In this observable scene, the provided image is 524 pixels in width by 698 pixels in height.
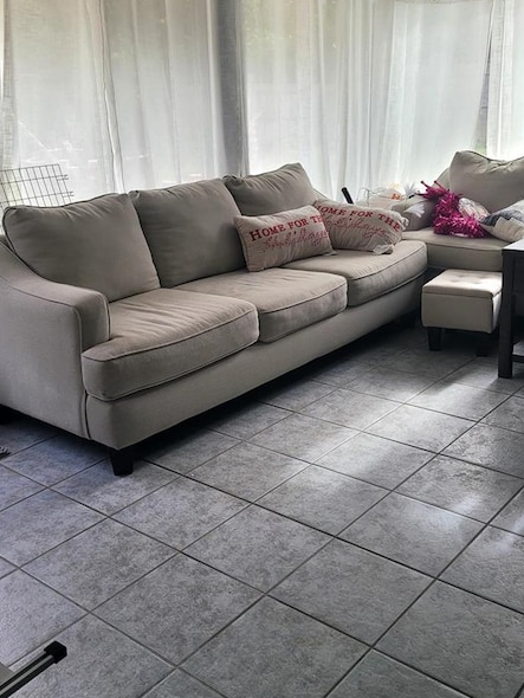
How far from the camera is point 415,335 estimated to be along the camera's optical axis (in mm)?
4100

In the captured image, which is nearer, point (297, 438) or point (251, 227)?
point (297, 438)

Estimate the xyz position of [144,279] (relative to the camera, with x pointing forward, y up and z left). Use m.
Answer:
(3.34, 0.32, 0.55)

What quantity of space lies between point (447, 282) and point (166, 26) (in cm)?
200

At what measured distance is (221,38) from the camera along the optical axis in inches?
159

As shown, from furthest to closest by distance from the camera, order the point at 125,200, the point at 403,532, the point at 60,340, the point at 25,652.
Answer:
the point at 125,200 → the point at 60,340 → the point at 403,532 → the point at 25,652

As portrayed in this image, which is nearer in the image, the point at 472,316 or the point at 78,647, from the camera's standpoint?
the point at 78,647

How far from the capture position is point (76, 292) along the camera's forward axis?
8.81 feet

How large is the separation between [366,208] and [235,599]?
8.86 ft

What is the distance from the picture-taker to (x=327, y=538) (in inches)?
87.9

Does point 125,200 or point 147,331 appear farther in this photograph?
point 125,200

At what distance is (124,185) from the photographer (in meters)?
3.69

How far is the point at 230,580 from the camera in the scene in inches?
81.4

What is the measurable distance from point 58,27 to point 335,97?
218 cm

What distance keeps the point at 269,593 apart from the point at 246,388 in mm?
1233

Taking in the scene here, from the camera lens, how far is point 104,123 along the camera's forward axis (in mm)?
3488

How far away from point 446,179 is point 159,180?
199 cm

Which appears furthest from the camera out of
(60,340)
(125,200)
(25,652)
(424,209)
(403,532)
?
(424,209)

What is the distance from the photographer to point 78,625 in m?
1.92

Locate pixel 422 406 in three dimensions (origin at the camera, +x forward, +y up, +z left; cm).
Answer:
(314, -25, -70)

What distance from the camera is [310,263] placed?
150 inches

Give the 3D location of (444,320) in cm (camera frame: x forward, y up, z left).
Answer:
(372, 15, -94)

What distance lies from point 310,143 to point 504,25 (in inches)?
56.5
